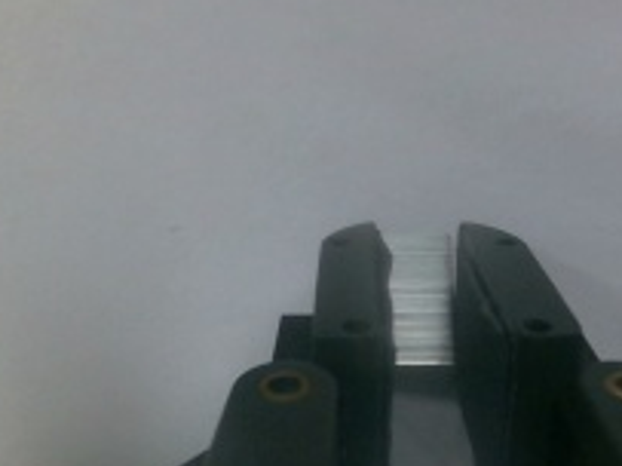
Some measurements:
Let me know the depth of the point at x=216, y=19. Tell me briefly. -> Along the camera's viewing axis, the point at x=216, y=19 is 15.9 cm out.
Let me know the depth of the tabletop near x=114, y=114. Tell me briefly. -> Along the camera's viewing axis, the tabletop near x=114, y=114 is 14.7 cm out.
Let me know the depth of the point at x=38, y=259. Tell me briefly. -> Along the camera's viewing axis, the point at x=38, y=259 is 13.0 cm out.
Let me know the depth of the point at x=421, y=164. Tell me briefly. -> Along the camera's viewing axis, the point at x=421, y=164 is 13.1 cm out.
